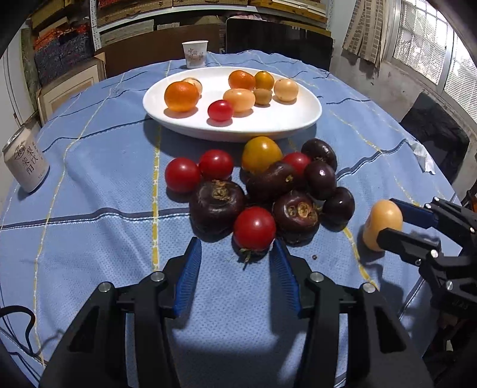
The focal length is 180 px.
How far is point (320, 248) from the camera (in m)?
0.131
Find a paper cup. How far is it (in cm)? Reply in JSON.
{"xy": [194, 49], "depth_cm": 36.4}
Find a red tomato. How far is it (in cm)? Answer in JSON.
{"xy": [182, 173], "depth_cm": 14.0}
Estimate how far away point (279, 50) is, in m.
1.061
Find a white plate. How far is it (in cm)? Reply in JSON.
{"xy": [277, 120], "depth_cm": 23.0}
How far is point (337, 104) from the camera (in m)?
0.310
